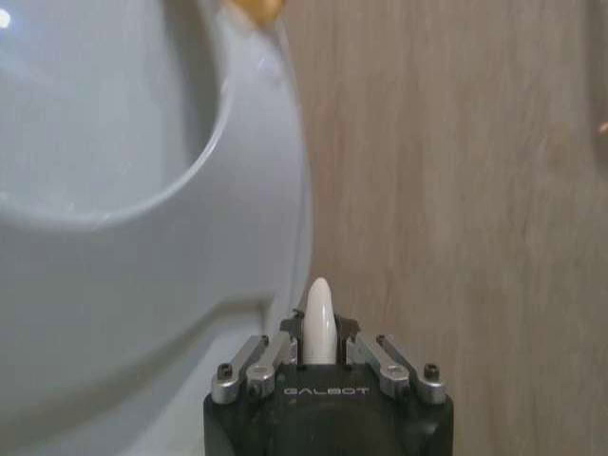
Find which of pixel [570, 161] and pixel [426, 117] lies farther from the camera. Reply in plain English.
Pixel [426, 117] lies farther out.
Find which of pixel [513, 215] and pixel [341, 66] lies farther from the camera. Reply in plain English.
Pixel [341, 66] lies farther out.
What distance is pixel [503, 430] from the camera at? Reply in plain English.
40.3 cm.
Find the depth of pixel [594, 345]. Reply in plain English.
About 36.2 cm.
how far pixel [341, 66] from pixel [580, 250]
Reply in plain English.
They're about 42.7 cm apart.
